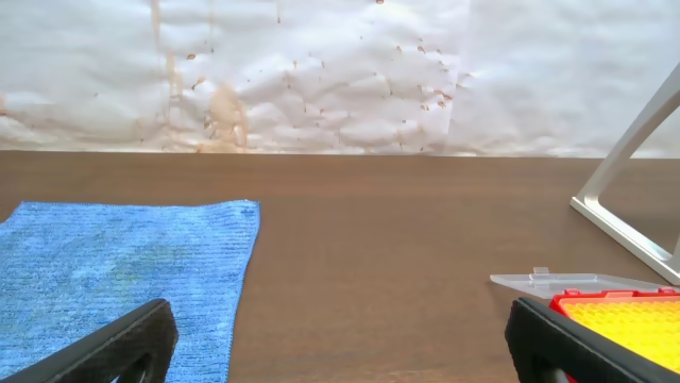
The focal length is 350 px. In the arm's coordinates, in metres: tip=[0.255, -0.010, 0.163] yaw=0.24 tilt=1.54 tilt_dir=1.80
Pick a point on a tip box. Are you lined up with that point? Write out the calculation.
Tip box: pixel (627, 318)
Going straight down, the gripper lands: below the picture
Gap right in the picture: about 0.220 m
Gap up in the picture: about 0.123 m
Picture right, in the arm's axes = (cos(yaw), sin(yaw)) = (cos(0.24), sin(0.24)) = (0.971, 0.238)
Picture up, in the arm's axes = (-sin(yaw), cos(yaw)) = (-0.238, 0.971)
Move = gap right * picture right + gap up * picture up = 0.220 * (0.971, 0.238) + 0.123 * (-0.238, 0.971) = (0.184, 0.172) m
New position = tip + move = (0.255, -0.010) + (0.184, 0.172) = (0.439, 0.162) m
Length of the move = sqrt(0.184^2 + 0.172^2) = 0.252 m
Lined up (within 0.02 m)? 0.252 >= 0.02, so no
